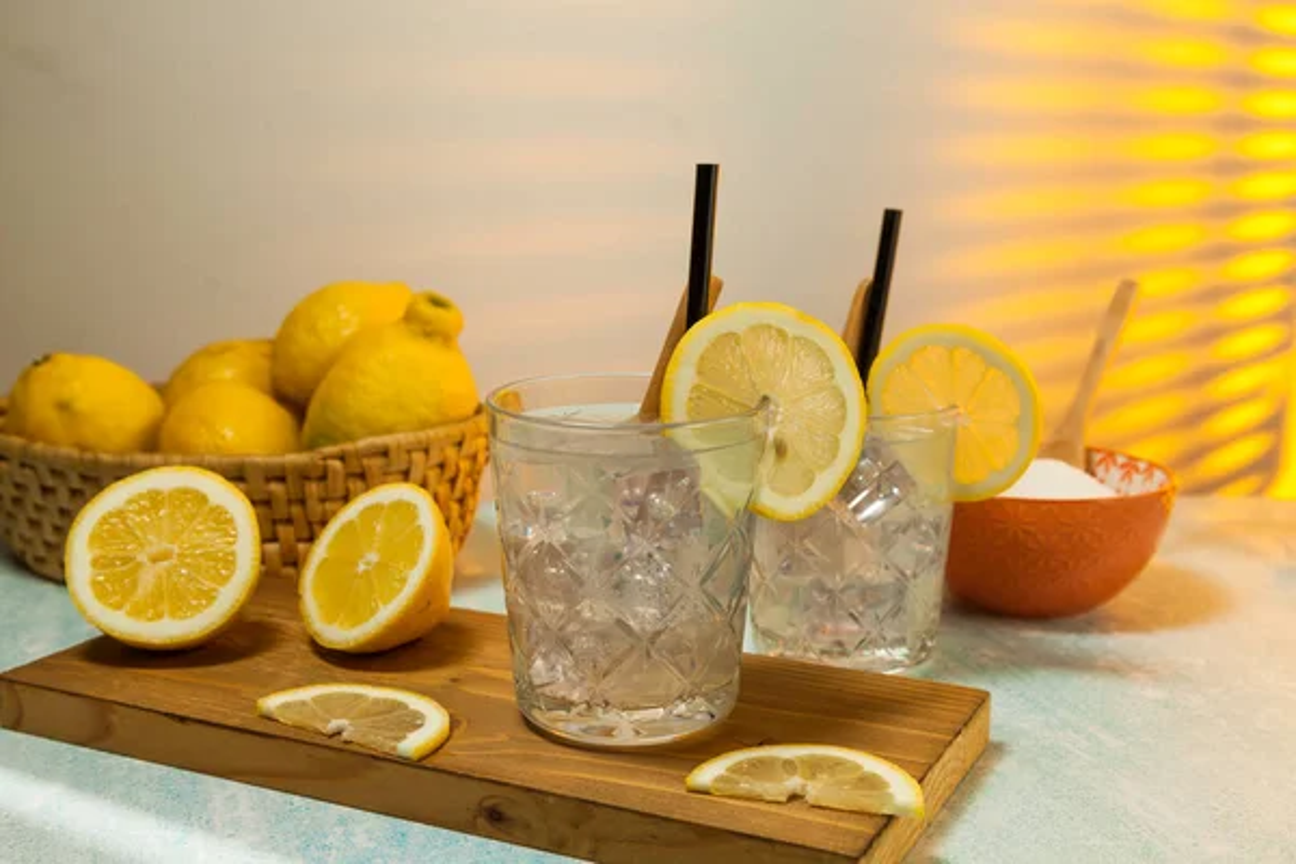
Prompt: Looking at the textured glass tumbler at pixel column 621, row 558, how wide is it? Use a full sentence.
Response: The real width of the textured glass tumbler at pixel column 621, row 558 is roughly 7.2 centimeters.

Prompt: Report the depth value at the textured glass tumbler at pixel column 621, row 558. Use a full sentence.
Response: The range from the camera to the textured glass tumbler at pixel column 621, row 558 is 62.3 centimeters.

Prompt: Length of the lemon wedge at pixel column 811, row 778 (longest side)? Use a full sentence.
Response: End to end, the lemon wedge at pixel column 811, row 778 spans about 6.4 centimeters.

